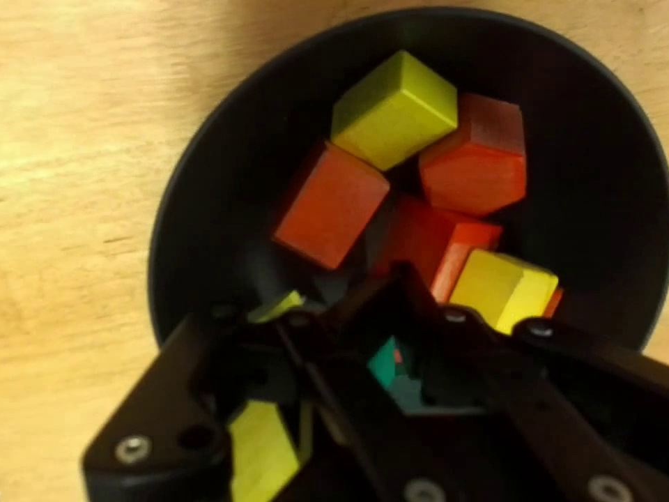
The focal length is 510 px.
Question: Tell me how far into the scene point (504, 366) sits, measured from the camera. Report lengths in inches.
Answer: Estimated at 4.0 in.

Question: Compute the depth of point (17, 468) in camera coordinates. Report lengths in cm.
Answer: Estimated at 24.5 cm.

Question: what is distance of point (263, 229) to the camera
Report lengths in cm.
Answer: The depth is 21.1 cm.

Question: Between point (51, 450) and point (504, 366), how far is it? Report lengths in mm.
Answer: About 236 mm, straight-line.

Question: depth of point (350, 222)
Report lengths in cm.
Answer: I'd estimate 19.3 cm.

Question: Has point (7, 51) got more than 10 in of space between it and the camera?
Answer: No.

